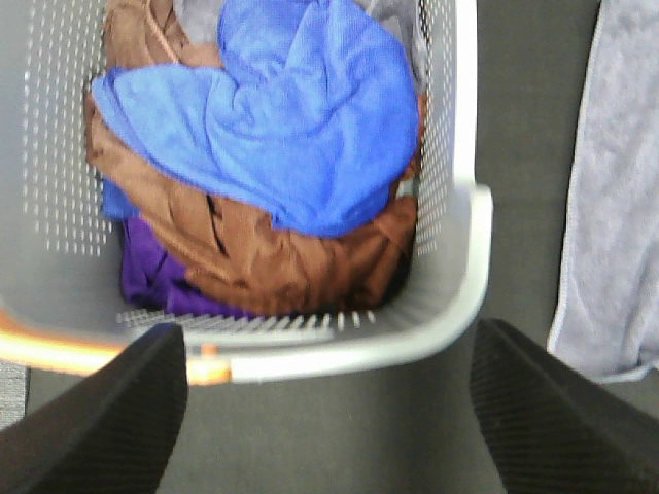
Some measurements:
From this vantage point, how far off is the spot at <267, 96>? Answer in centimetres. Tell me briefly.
Maybe 37.1 cm.
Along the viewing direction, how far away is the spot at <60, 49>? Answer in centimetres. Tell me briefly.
Maybe 34.1 cm.
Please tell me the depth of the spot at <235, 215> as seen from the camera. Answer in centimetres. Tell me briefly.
Depth: 37.0 cm.
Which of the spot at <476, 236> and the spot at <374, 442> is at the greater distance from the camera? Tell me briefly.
I'd go with the spot at <374, 442>.
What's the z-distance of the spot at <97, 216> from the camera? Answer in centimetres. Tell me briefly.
The camera is 37.9 cm from the spot at <97, 216>.
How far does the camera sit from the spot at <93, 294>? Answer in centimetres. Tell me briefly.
Around 35.5 cm.
